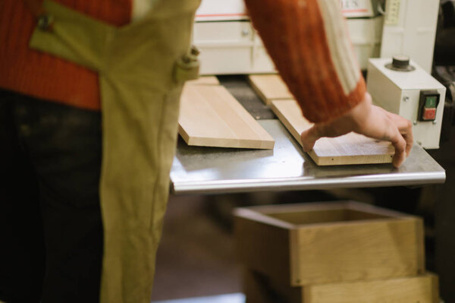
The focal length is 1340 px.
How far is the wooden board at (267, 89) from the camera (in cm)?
224.7
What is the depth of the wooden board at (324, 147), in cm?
198.2
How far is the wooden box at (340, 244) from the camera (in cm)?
224.4
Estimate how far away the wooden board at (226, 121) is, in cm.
206.1
